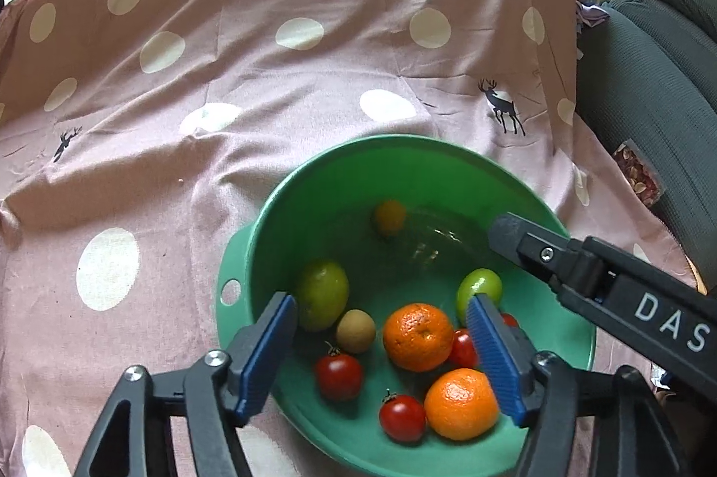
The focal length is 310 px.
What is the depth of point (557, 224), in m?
0.198
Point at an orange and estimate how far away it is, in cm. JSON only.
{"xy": [418, 333], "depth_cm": 17.0}
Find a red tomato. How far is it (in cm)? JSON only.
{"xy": [402, 416], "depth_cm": 15.1}
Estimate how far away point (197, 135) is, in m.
0.217
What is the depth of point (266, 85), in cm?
32.4
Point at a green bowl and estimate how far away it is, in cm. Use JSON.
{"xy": [452, 190], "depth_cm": 23.6}
